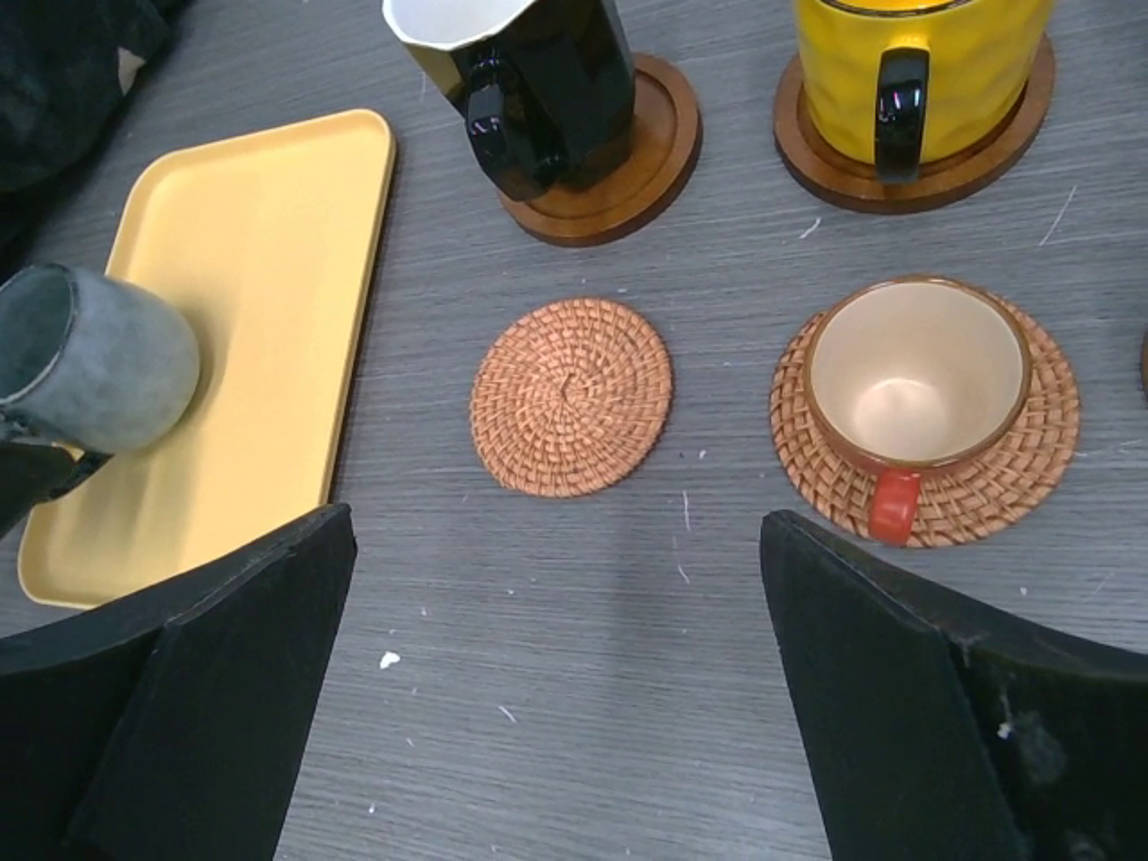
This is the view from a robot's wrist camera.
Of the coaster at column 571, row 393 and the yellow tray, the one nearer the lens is the coaster.
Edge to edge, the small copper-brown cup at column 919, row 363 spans 6.4 cm.
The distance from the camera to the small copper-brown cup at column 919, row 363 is 24.8 cm.
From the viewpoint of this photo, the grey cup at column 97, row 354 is 35.2 cm away.
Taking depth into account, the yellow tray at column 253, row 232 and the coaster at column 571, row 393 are 25.9 cm apart.
